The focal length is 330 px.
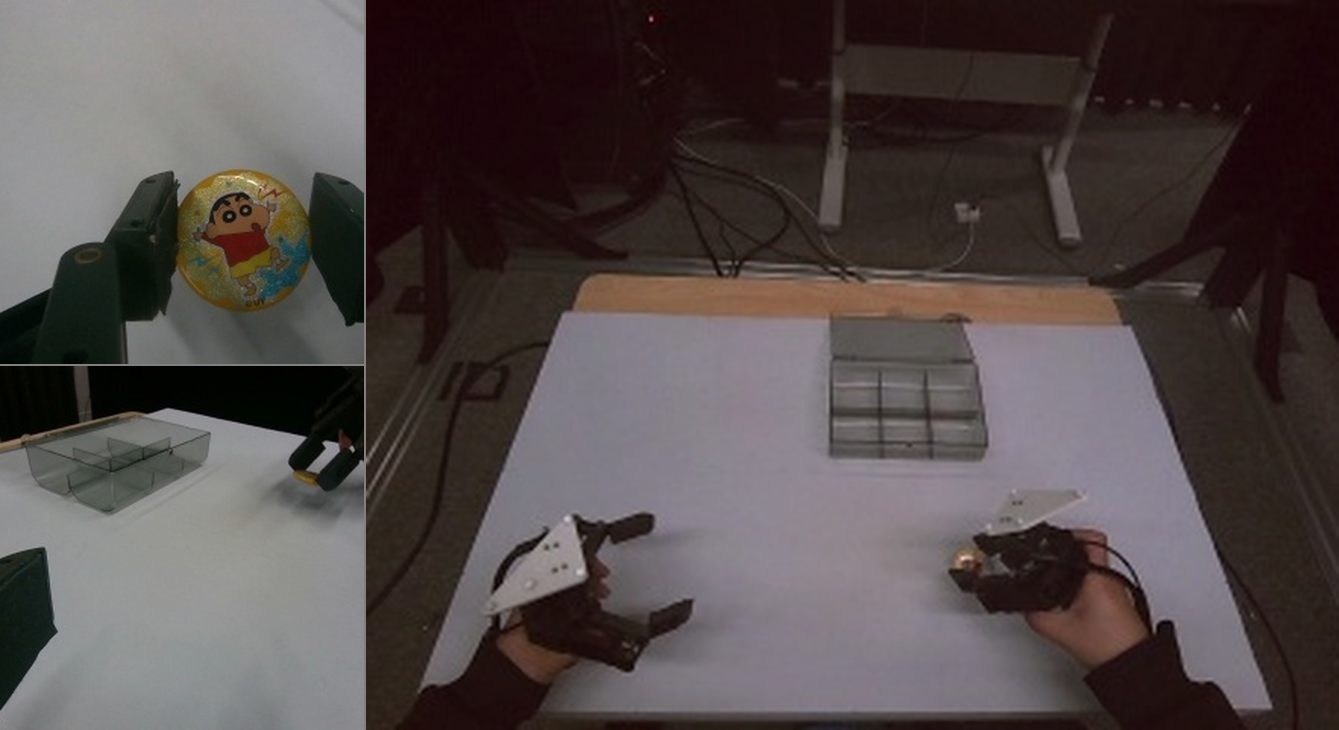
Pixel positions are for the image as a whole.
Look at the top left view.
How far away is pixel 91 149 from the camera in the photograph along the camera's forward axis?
156 mm

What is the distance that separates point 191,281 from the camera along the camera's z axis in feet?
0.282

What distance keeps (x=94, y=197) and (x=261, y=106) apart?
0.087 metres

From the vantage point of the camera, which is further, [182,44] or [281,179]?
[182,44]

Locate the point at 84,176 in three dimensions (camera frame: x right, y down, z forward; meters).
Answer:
(-0.043, -0.002, 0.152)

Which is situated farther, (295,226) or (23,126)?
(23,126)

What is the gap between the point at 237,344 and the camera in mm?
121

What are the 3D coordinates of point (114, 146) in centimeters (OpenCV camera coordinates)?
(-3.1, -1.6, 15.6)

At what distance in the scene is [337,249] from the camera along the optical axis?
0.247 feet

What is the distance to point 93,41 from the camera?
0.179 meters

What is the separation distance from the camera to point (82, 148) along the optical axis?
15.7 cm

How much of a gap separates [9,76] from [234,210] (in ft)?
0.487

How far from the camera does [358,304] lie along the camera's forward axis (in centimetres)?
6.6

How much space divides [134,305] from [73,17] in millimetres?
171

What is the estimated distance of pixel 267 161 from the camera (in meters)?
0.145

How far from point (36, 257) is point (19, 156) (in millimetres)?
49

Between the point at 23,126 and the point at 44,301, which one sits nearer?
the point at 44,301
